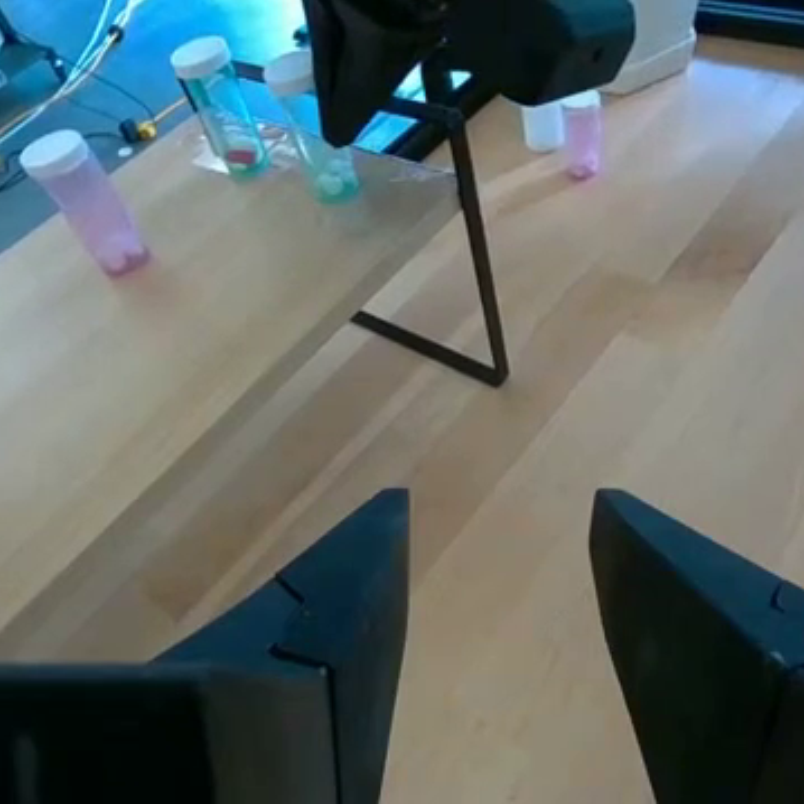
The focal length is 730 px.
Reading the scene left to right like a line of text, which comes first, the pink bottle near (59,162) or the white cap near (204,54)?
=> the pink bottle
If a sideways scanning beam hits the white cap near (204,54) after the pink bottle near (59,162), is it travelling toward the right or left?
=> right
